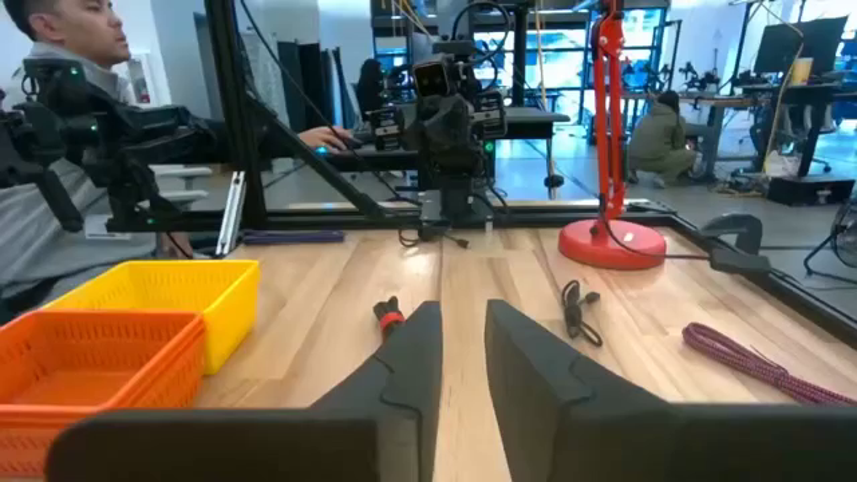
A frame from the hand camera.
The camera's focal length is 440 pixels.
what sideways move puts the gripper in line with the yellow basket @ [206, 287]?
Answer: 24.3 centimetres to the left
How far away from the fingertips is the orange basket @ [90, 362]?
Answer: 40.7 centimetres
How far should the end effector advance along its axis to be level with the yellow basket @ [206, 287]?
Answer: 31.9 centimetres
